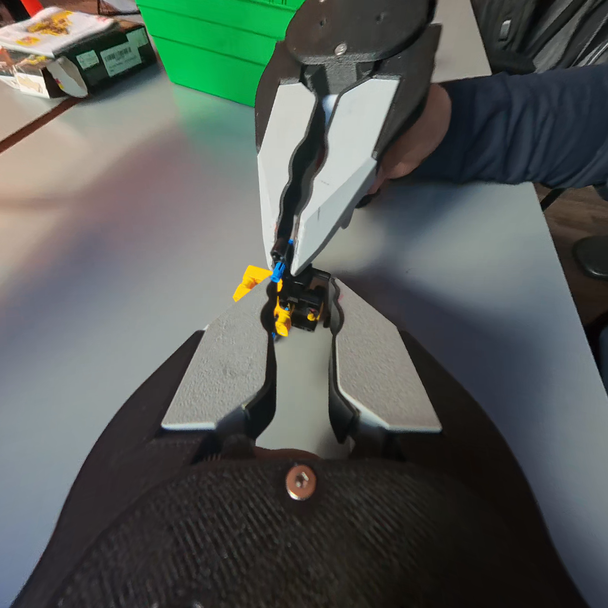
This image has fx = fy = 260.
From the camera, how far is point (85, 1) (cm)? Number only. 269.4
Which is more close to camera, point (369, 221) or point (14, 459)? point (14, 459)
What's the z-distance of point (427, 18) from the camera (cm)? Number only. 12.9
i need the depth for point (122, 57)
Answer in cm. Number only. 36.8
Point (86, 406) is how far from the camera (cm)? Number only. 15.6
